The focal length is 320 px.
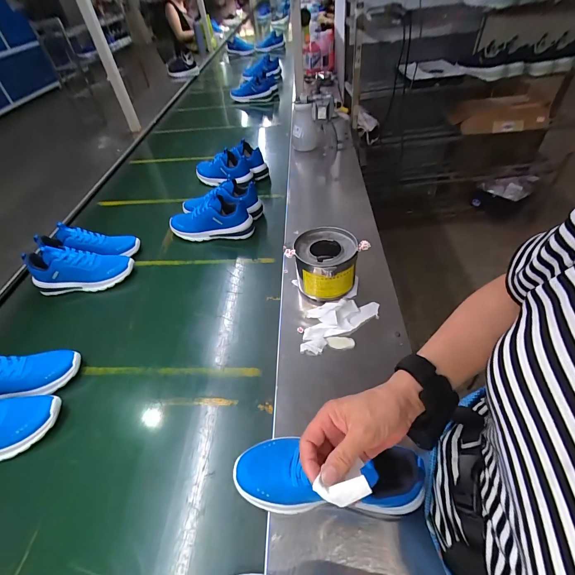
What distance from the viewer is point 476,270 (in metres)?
1.70

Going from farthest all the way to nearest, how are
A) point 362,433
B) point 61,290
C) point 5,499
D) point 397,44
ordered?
point 397,44
point 61,290
point 5,499
point 362,433

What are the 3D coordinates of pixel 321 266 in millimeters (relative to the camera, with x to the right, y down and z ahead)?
(71, -44, 655)

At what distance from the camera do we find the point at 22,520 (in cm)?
50.2

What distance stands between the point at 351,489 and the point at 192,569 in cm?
33.3

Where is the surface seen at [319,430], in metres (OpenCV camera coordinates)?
(0.032, 0.140, 0.311)

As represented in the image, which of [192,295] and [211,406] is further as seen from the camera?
[192,295]

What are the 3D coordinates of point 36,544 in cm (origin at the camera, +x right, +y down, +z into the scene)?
(-37.9, 38.8, 47.8)

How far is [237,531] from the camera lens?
18.65 inches

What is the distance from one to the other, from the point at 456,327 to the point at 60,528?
25.48 inches

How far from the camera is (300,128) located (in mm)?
1316

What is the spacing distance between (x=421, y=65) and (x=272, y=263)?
1.27 metres

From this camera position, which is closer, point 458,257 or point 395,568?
point 395,568

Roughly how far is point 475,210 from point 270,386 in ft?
5.72

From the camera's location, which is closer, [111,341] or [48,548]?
[48,548]

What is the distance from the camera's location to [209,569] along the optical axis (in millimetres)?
442

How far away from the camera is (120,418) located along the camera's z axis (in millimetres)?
607

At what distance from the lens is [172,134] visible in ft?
5.62

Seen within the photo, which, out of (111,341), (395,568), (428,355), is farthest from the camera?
(111,341)

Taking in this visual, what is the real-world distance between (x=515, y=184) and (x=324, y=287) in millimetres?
1613

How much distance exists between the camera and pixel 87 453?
1.862ft

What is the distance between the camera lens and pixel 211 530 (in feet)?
1.56

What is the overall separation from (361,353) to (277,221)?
636 mm
